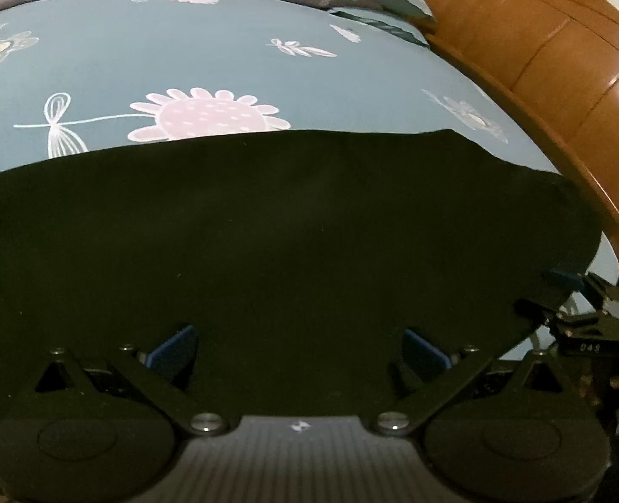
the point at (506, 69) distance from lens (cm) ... 75.1
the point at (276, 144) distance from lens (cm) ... 22.7
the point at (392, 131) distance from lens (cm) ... 35.2
